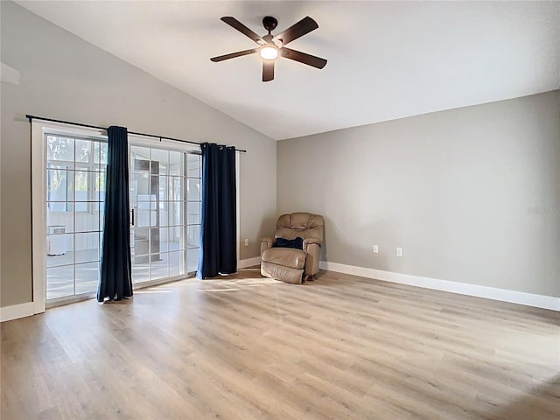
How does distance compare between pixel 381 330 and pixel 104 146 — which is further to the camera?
pixel 104 146

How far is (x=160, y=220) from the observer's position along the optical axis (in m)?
4.63

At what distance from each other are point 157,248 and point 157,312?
148cm

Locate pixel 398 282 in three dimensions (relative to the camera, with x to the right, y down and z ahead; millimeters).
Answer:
(1791, 1090, 4586)

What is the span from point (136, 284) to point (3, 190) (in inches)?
75.4

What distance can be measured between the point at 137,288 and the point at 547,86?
5627 mm

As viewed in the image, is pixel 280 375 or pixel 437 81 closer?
pixel 280 375

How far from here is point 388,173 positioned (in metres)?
4.71

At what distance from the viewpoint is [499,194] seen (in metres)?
3.77

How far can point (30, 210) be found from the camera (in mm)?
3322

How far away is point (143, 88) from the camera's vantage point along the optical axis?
167 inches

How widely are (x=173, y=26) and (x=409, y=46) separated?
7.83ft

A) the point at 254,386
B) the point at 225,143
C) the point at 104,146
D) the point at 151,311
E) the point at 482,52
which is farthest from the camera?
the point at 225,143

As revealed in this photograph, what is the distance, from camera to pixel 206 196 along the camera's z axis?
4836 millimetres

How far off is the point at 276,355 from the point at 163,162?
11.1 ft

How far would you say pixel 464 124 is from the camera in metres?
4.01

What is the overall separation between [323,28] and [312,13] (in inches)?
8.1

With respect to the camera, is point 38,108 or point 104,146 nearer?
point 38,108

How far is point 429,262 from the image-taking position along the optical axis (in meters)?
4.33

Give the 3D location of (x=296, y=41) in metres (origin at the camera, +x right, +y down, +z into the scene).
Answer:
(0.17, -1.73, 3.12)

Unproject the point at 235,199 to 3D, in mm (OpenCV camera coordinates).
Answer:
(-774, -176, 5316)

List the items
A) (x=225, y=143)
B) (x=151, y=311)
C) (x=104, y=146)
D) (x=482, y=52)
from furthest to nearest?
1. (x=225, y=143)
2. (x=104, y=146)
3. (x=151, y=311)
4. (x=482, y=52)

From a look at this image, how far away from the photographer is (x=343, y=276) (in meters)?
4.96
